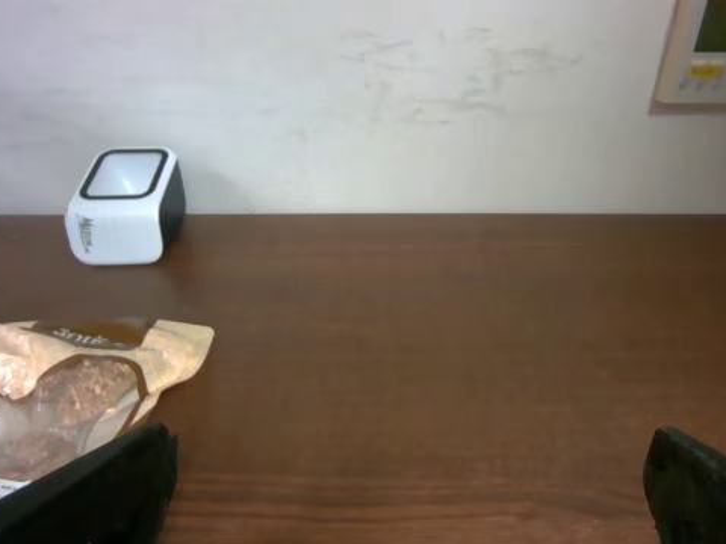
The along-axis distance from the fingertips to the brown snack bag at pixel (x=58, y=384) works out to 17 cm.
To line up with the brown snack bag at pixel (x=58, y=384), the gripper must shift left.
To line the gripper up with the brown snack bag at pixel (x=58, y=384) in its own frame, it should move 22 cm to the left and 12 cm down.
